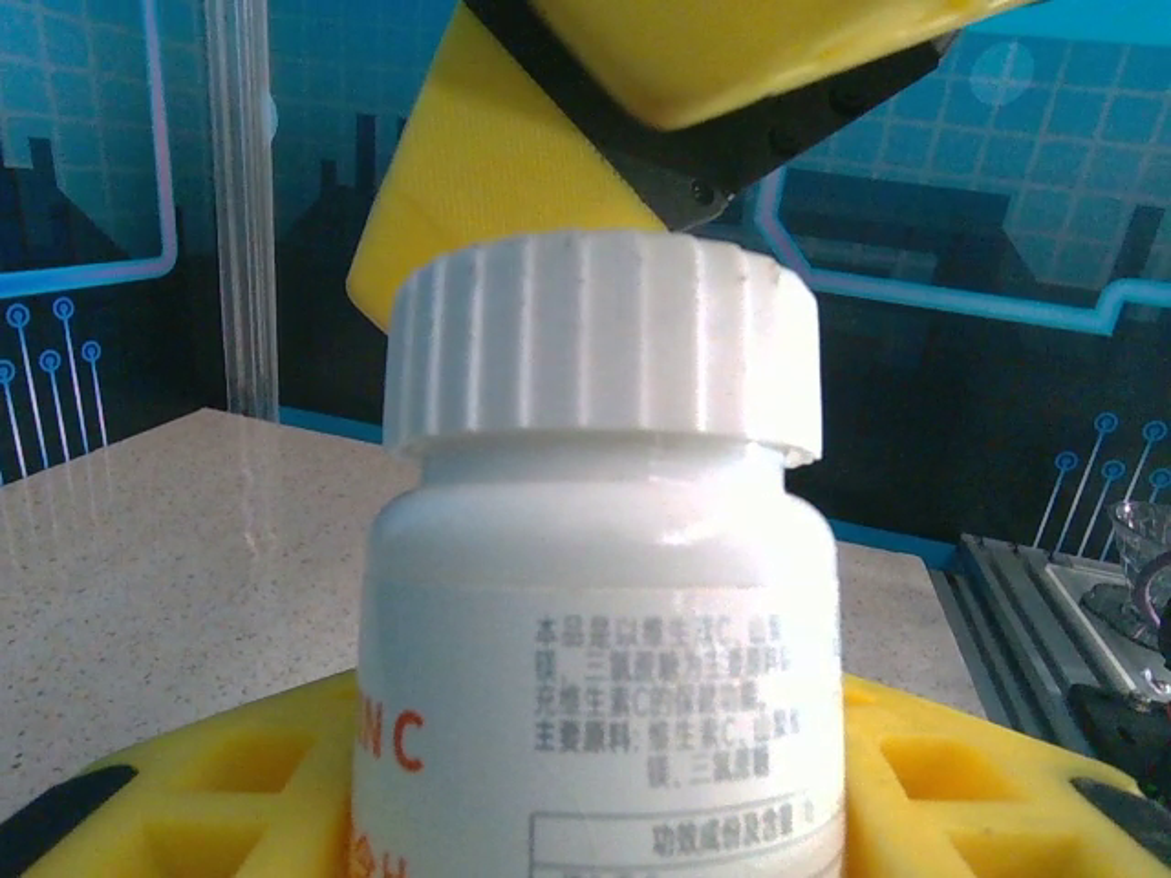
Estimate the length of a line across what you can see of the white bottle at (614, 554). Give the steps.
Real span ≈ 3.7 cm
Edges: (368, 554), (835, 554)
Span in pixels = 835 - 368 = 467 px
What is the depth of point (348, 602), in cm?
45.1
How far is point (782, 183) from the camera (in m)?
0.59
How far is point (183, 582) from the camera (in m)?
0.45
